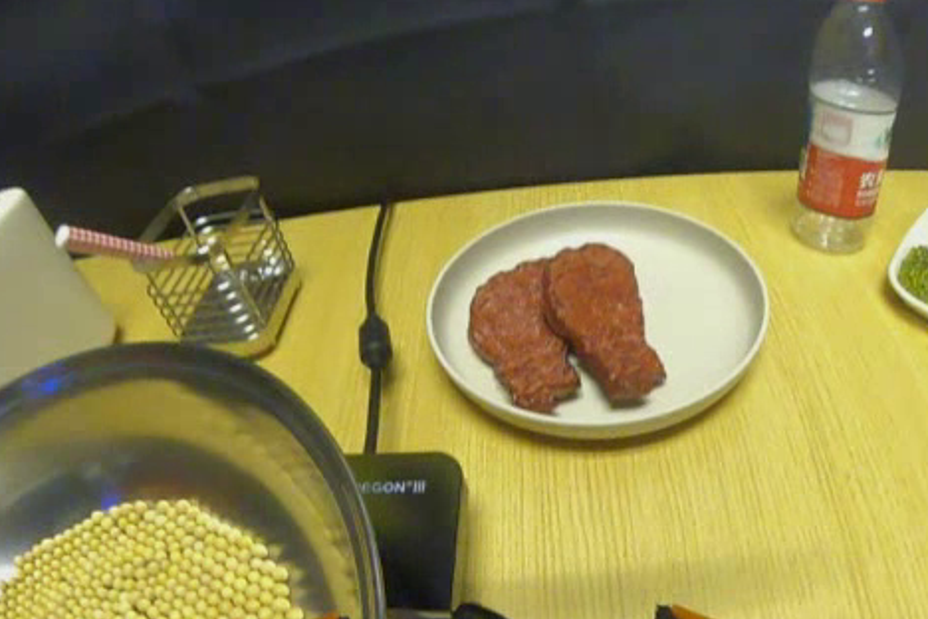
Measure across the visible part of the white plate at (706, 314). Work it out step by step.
Actual size ≈ 20.6 cm
Edges: (427, 320), (766, 320)
Size in the image = 766 - 427 = 339 px
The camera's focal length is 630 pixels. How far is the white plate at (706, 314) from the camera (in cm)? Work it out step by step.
Distance = focal length · actual size / size in the image = 630 · 20.6 / 339 = 38.3 cm
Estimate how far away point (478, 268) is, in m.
0.419
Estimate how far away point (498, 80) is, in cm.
45.9
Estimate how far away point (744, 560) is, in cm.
26.6
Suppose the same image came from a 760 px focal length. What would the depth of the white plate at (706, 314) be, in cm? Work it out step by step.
Distance = focal length · actual size / size in the image = 760 · 20.6 / 339 = 46.2 cm
